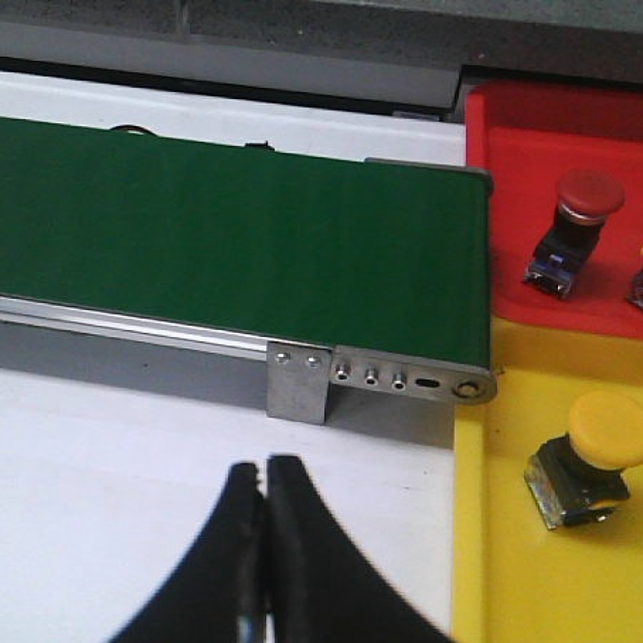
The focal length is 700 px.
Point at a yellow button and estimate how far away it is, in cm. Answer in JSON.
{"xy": [611, 431], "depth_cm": 30.4}
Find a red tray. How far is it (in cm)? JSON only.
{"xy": [533, 131], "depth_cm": 56.6}
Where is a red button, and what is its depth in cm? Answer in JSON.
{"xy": [589, 191], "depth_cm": 40.3}
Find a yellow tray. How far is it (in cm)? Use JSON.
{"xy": [611, 598], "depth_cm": 33.2}
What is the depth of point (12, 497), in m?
0.372
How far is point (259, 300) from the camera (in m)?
0.366
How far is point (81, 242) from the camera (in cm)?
39.3
